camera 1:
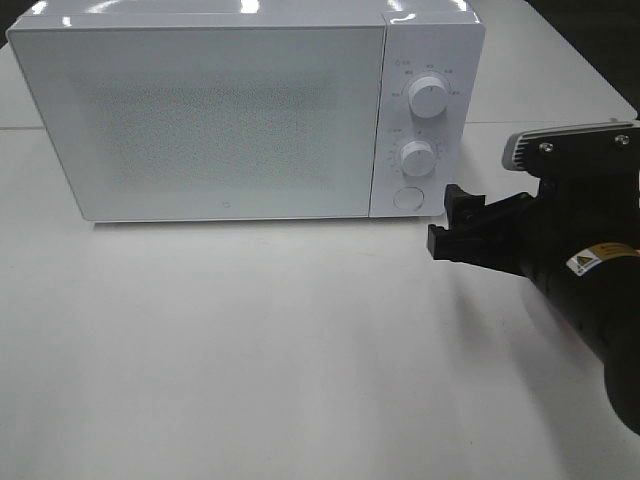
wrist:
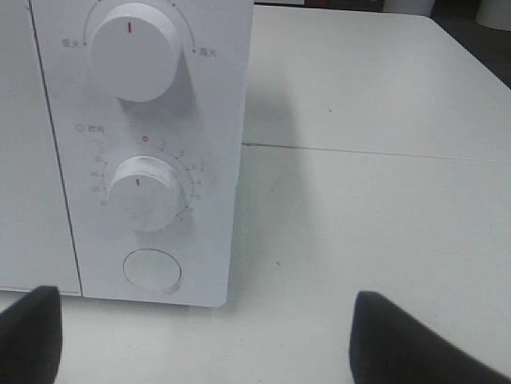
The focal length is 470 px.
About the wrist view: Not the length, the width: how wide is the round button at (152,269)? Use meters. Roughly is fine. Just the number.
0.03
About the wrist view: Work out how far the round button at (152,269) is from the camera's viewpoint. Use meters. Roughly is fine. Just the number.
0.28
